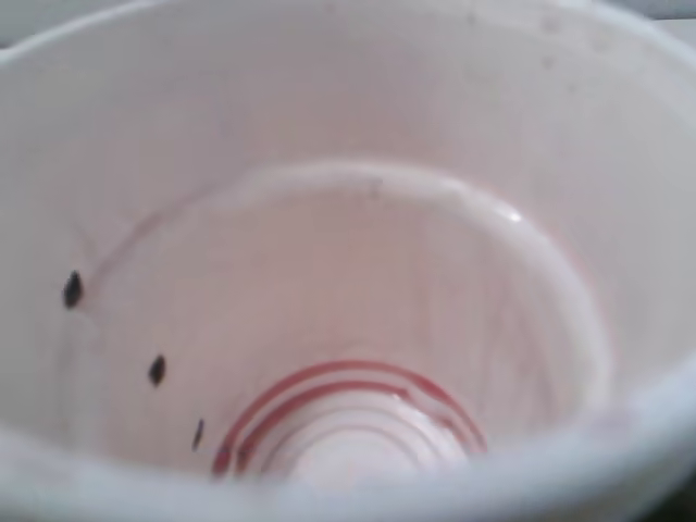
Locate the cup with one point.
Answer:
(348, 273)

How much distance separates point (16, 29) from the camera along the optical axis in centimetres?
30.1
